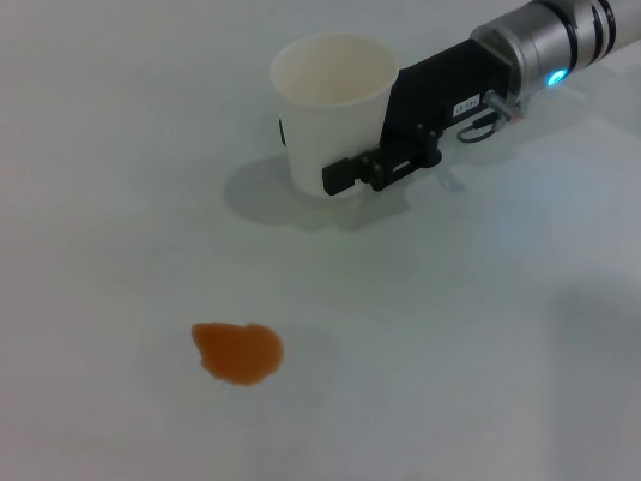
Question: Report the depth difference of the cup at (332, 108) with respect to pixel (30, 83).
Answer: -16.0 centimeters

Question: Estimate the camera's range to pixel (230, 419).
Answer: 36.4 centimeters

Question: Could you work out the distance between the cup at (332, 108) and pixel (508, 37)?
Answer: 14.6 centimeters

